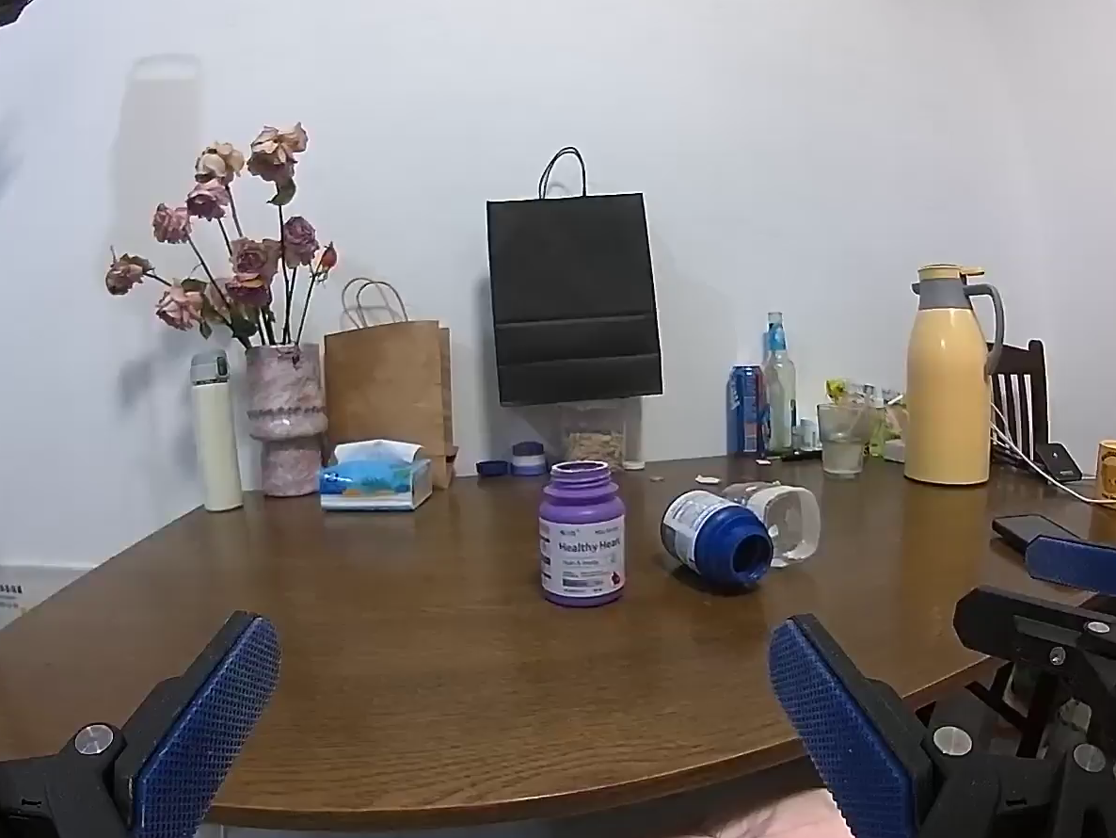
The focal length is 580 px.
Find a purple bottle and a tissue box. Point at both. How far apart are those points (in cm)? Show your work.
Purple bottle: at (581, 525), depth: about 40.1 cm
Tissue box: at (376, 475), depth: about 74.2 cm
Gap across the image: about 23.2 cm
Depth gap = 74.2 - 40.1 = 34.1 cm
Total distance = sqrt(gap across the image^2 + depth gap^2) = sqrt(23.2^2 + 34.1^2) = 41.2 cm
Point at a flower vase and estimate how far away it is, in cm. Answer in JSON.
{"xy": [288, 411], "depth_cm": 84.3}
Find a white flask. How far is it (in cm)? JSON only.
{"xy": [209, 368], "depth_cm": 75.0}
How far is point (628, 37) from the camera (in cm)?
92.5
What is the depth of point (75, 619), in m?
0.368
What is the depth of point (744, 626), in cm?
35.5
